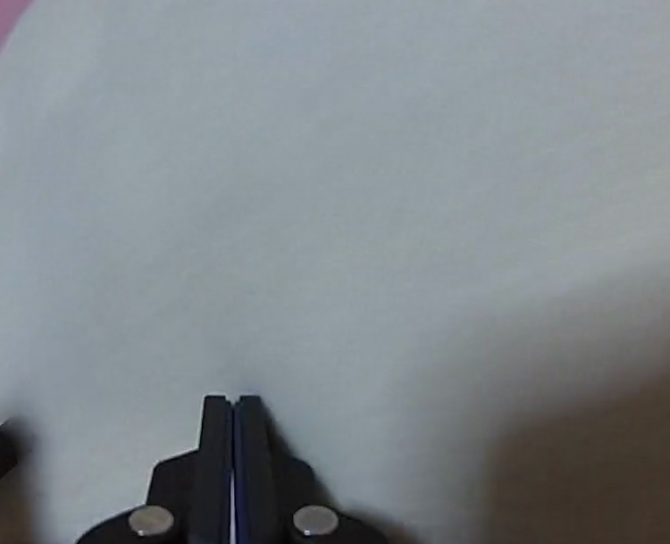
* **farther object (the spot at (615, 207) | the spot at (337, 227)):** The spot at (337, 227)
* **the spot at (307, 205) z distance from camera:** 134 millimeters
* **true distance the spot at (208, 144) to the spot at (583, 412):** 123 millimeters
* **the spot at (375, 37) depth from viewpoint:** 131 millimeters
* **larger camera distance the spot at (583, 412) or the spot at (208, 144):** The spot at (208, 144)
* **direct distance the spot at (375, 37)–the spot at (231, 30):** 54 millimeters
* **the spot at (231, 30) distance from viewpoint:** 160 millimeters
